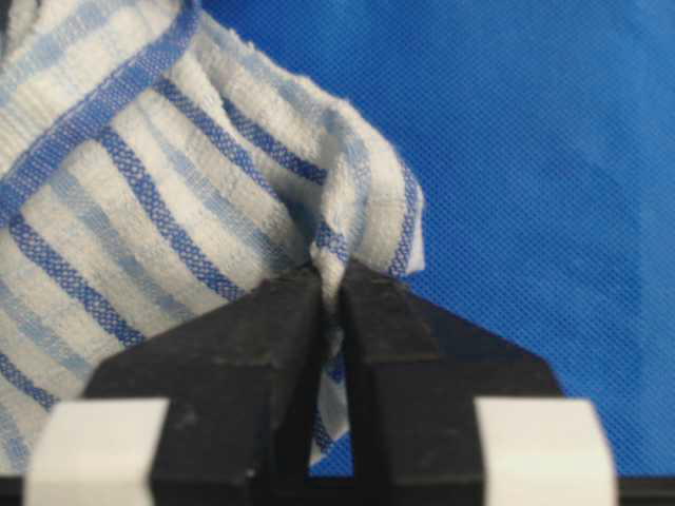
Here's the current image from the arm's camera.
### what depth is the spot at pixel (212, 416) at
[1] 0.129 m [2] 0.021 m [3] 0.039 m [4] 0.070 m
[4] 0.070 m

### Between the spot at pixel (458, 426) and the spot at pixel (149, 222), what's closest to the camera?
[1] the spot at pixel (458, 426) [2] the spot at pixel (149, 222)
[1] the spot at pixel (458, 426)

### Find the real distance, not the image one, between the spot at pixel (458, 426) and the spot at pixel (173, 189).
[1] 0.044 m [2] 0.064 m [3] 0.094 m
[3] 0.094 m

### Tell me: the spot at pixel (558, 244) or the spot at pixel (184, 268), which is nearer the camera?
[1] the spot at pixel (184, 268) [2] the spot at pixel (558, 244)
[1] the spot at pixel (184, 268)

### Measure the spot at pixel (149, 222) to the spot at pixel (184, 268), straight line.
0.012 m.

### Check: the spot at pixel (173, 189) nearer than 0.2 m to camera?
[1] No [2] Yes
[2] Yes

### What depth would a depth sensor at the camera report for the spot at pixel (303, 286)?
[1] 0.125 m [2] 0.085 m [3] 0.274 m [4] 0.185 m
[1] 0.125 m

